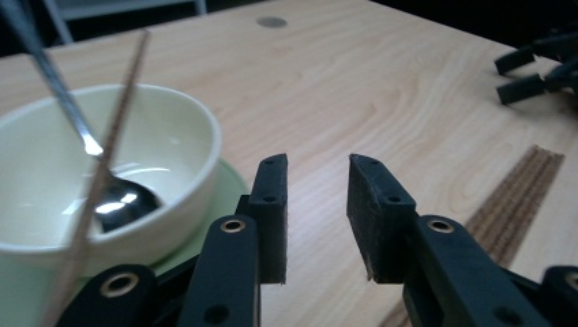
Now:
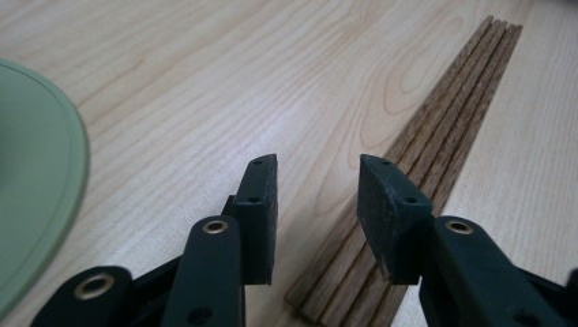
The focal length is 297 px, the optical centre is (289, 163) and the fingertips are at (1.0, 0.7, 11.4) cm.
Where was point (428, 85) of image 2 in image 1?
[484, 194]
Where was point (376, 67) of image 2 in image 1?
[443, 177]
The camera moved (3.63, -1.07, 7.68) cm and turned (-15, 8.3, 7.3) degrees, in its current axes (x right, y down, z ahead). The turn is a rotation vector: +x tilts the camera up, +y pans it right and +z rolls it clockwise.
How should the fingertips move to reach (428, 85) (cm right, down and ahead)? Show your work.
Match in image 1: (484, 194)
Lens distortion: small, but the parallax is too slight for a reliable depth
Depth by eye ≈ 18.3 cm
Right of the camera ≈ 8.7 cm
Down from the camera ≈ -4.9 cm
Offset = (right, down, depth) - fingertips = (8.7, -4.9, 18.3) - (1.0, 0.7, 11.4) = (7.7, -5.6, 6.9) cm
Between the fingers? no
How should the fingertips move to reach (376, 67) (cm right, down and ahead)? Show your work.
Match in image 1: (443, 177)
Lens distortion: small
Without the rotation = (443, 177) rotated by (15, -8.3, -7.3) degrees = (391, 83)
Parallax in y = 83 - 67 = 16 px
Pixels from centre = 83 - 163 = -80 px
Depth = (focal length · move down - pixels from centre · move ahead) / parallax = (297 · (-1.07) - (-80) · 7.68) / 16 = (-317.79 - (-614.4)) / 16 = 296.61 / 16 = 18.5 cm
Right of the camera = (x - centre x) · depth / focal length = (376 - 289) · 18.5 / 297 = 5.4 cm
Down from the camera = (y - centre y) · depth / focal length = (67 - 163) · 18.5 / 297 = -6.0 cm
Offset = (right, down, depth) - fingertips = (5.4, -6.0, 18.5) - (1.0, 0.7, 11.4) = (4.4, -6.7, 7.1) cm
Between the fingers? no
